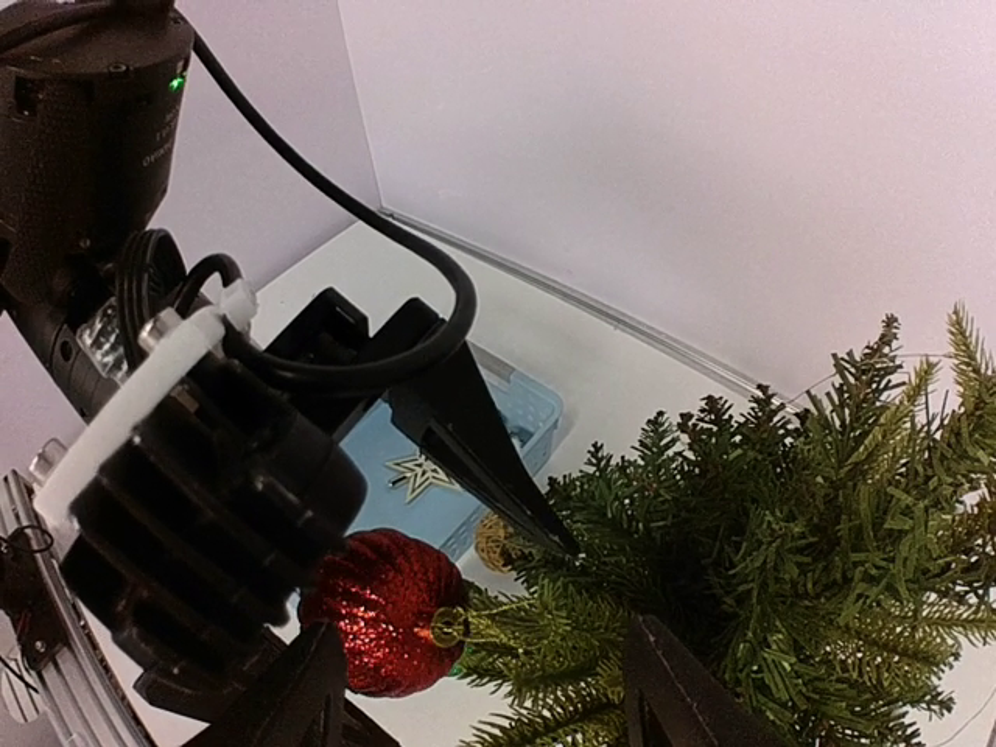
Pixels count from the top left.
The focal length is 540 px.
(1) Along the gripper's forward direction, how far do the fingertips have left to the red glitter ball? (Unit: millimetres)
Solution: ~42 millimetres
(2) How far is the tree from the end of the gripper fingers? (Unit: millimetres)
Solution: ~97 millimetres
(3) Does the direction the gripper faces take it within 20 millimetres of the red glitter ball?
Solution: no
